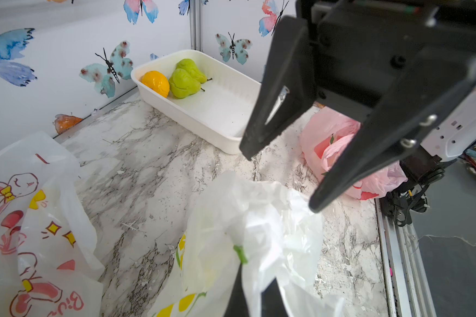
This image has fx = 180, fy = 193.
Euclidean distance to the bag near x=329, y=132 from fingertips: 39.9cm
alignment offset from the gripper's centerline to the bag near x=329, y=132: right 18.5cm and down 6.0cm
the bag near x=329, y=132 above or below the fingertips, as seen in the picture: above
